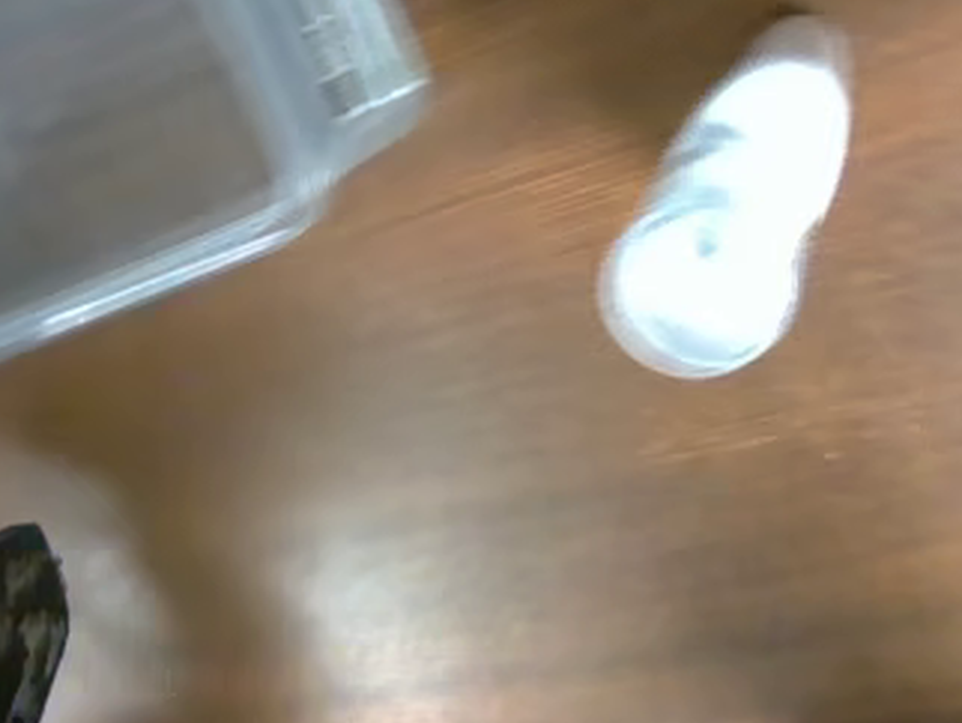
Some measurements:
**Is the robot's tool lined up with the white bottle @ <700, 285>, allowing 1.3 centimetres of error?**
no

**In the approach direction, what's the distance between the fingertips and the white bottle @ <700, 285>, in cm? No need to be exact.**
7 centimetres

